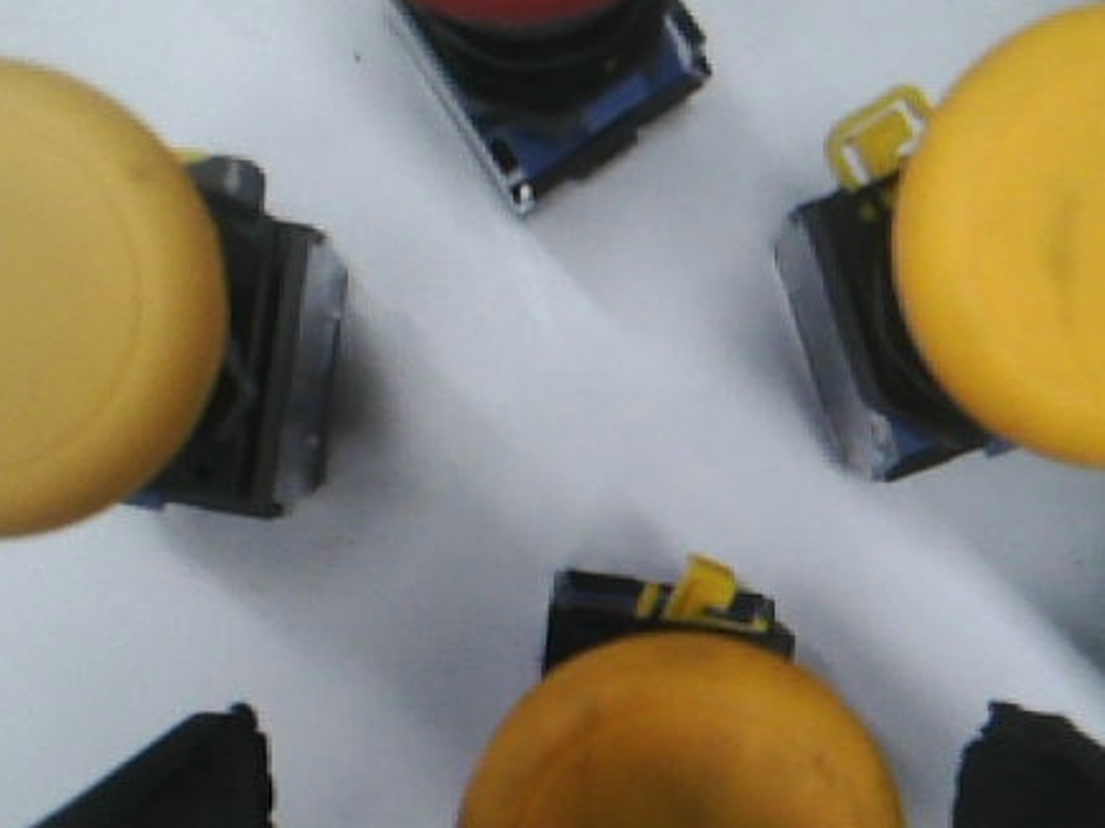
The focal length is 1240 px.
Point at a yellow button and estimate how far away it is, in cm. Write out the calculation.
Position in the image: (16, 285)
Edge pixels: (16, 64), (16, 532)
Apparent span = 532 - 64 = 468 px
True span ≈ 3.7 cm
Distance from the camera = focal length × true span / apparent span = 1240 × 3.7 / 468 = 9.8 cm
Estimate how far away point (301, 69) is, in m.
0.174
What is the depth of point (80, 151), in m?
0.099
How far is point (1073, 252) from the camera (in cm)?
10.3
